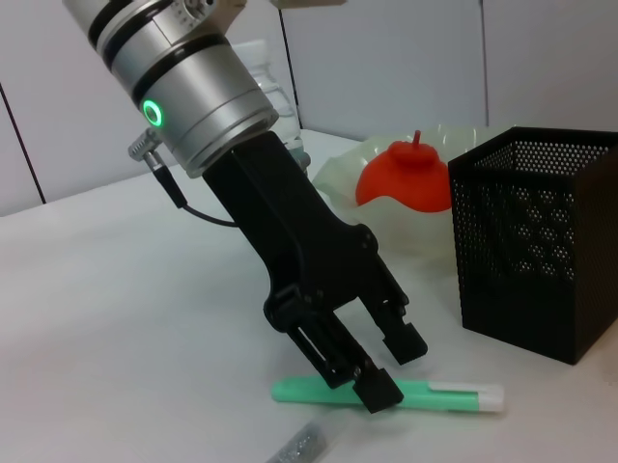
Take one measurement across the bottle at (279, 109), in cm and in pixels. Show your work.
Actual size ≈ 11.1 cm
Edges: (248, 42), (307, 166)
Size in the image = √((307 - 248)² + (166 - 42)²) = 137 px
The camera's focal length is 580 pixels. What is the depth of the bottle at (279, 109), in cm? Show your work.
Distance = focal length × actual size / size in the image = 580 × 11.1 / 137 = 47.0 cm
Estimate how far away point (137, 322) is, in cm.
45.0
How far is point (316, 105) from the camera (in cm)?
91.1
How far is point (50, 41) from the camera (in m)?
0.76
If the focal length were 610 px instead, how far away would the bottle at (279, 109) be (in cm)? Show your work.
Distance = focal length × actual size / size in the image = 610 × 11.1 / 137 = 49.4 cm
